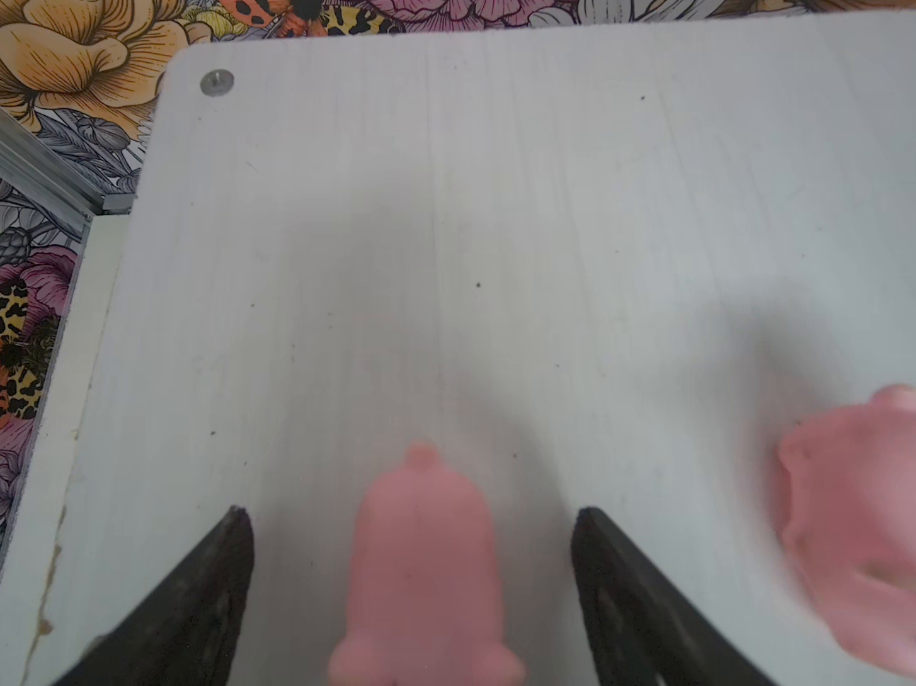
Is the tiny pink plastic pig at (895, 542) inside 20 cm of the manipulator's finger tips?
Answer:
yes
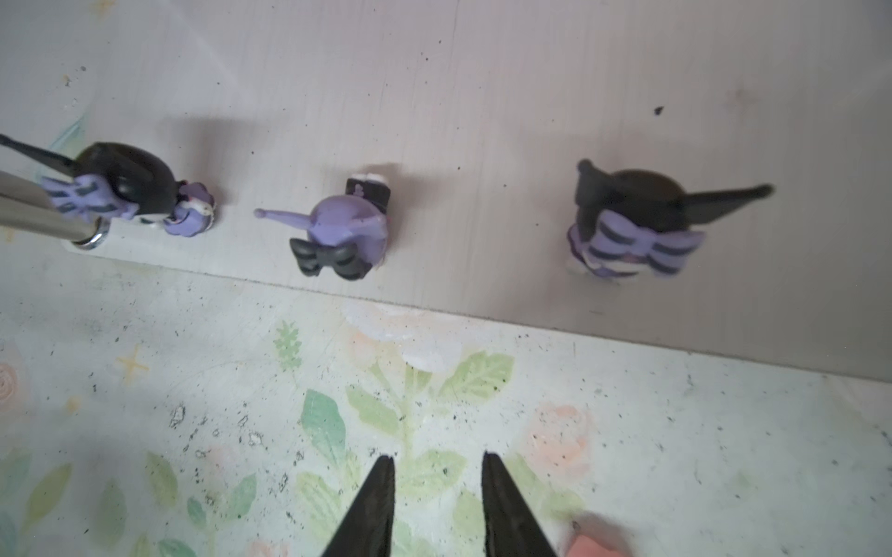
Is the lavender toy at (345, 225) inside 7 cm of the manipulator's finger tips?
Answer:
no
